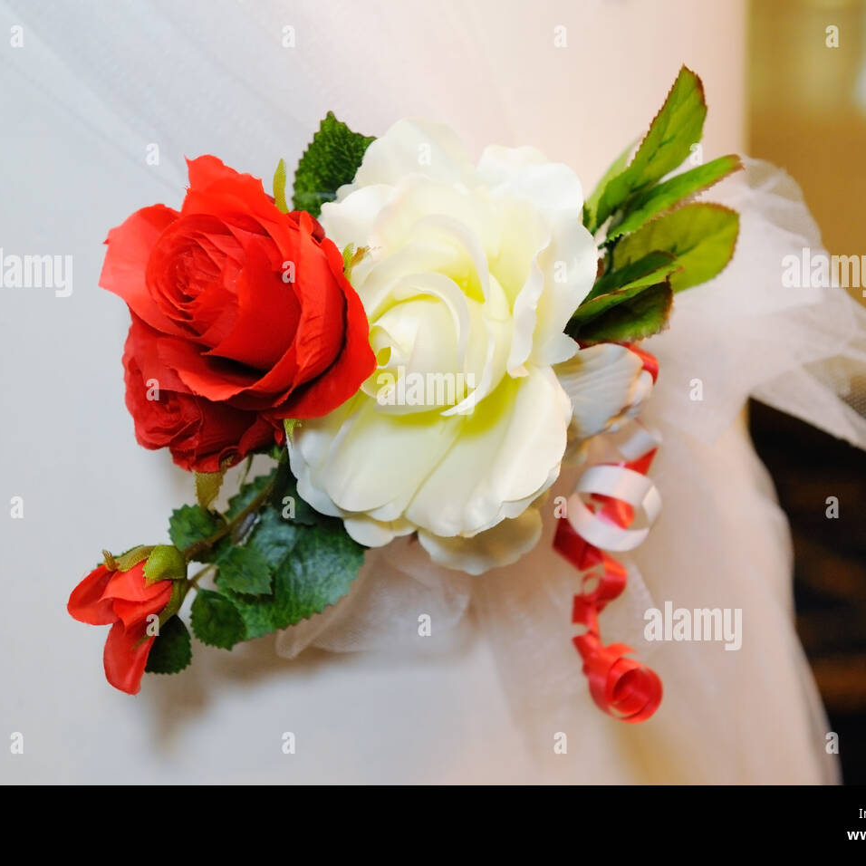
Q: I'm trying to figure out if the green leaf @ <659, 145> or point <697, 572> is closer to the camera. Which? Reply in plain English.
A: It looks like the green leaf @ <659, 145> is nearer.
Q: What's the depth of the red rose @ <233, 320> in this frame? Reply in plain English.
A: 31.5 centimeters, roughly.
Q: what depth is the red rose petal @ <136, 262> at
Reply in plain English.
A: Maybe 33.2 centimeters.
